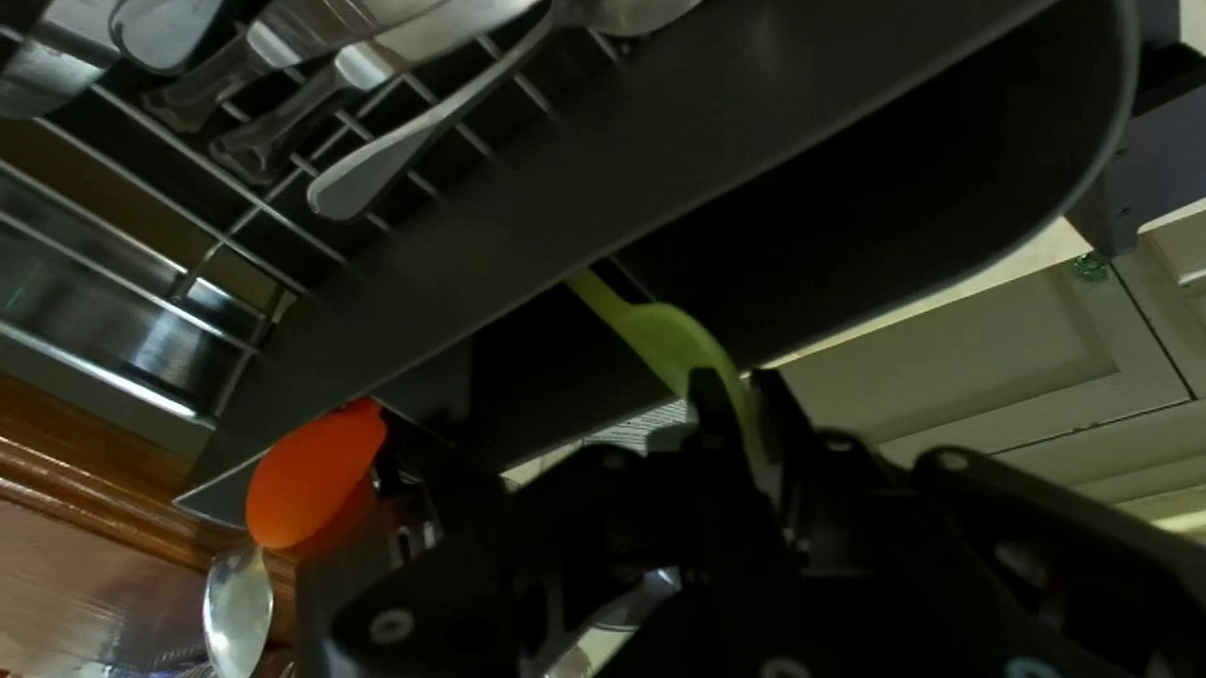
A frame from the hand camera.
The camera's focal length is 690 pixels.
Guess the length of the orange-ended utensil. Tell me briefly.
Somewhere around 49 mm.
